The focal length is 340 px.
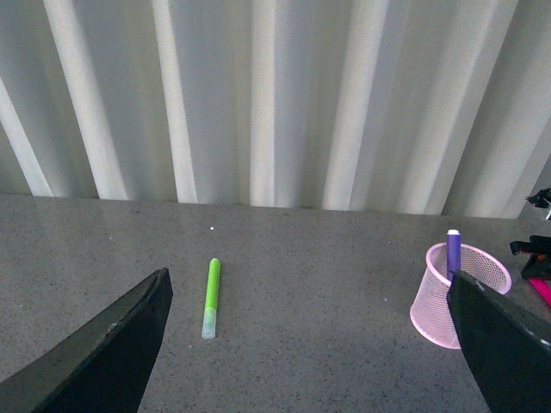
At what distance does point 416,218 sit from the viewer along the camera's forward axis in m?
0.672

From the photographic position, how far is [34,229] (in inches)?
23.00

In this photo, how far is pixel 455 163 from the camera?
632mm

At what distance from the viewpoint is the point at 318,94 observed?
0.591 metres

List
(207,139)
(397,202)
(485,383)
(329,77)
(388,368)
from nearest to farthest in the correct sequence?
(485,383), (388,368), (329,77), (207,139), (397,202)

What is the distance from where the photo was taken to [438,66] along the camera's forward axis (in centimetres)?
55.7

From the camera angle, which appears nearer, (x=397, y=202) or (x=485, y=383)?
(x=485, y=383)

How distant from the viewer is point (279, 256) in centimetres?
54.7

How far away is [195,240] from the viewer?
1.889 feet

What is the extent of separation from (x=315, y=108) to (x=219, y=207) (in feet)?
0.847

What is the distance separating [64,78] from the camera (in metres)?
0.566

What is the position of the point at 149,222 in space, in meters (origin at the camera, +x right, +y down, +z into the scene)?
(-0.226, 0.019, 0.616)

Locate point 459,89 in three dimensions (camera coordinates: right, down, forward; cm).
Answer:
(29.7, -19.7, 55.1)

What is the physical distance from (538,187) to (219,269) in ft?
2.104

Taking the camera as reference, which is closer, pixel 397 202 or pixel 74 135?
pixel 74 135

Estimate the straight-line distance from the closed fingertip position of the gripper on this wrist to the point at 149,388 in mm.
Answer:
330

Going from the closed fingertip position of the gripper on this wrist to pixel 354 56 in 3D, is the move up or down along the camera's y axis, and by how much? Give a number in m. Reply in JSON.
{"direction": "up", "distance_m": 0.261}

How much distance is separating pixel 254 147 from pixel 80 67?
30.0cm

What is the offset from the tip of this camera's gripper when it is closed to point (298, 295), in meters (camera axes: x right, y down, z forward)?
(0.023, 0.095, 0.374)

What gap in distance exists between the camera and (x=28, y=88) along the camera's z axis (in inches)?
22.17

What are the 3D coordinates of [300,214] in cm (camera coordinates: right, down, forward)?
(4.9, 0.6, 66.1)

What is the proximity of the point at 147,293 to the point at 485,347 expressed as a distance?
85mm

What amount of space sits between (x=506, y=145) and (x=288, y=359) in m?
0.533

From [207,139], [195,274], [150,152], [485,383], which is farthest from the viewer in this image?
[150,152]

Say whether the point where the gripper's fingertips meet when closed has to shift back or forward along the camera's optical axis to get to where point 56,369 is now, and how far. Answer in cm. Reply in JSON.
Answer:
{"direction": "back", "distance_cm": 4.0}

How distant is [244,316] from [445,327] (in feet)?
0.799
